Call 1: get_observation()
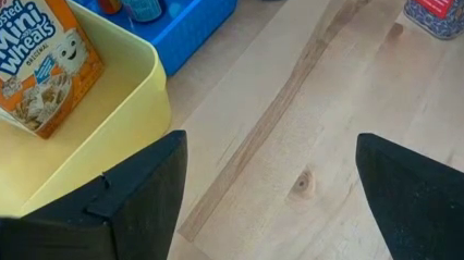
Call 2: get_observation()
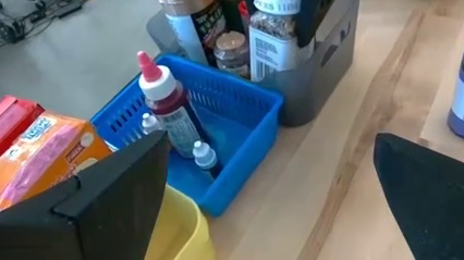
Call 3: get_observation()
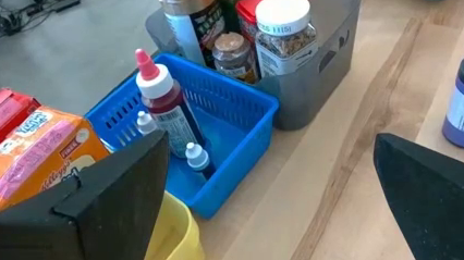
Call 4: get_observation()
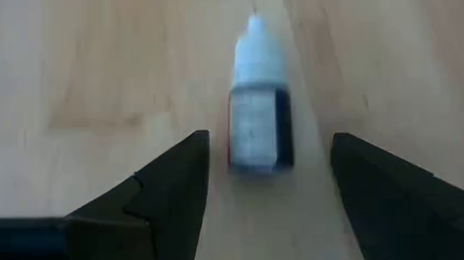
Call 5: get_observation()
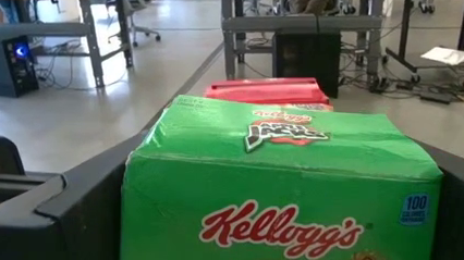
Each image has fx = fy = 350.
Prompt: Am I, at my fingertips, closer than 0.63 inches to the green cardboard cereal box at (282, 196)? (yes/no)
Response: No

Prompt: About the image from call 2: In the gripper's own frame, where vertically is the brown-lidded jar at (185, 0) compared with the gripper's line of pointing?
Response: 0.6 inches up

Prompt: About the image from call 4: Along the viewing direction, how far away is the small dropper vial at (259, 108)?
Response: About 4.0 inches

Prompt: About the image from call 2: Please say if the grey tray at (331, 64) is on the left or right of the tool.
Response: Right

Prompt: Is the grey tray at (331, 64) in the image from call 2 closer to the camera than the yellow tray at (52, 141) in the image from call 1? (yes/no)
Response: No

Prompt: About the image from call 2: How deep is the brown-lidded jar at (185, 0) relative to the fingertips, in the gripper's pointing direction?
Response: About 9.8 inches

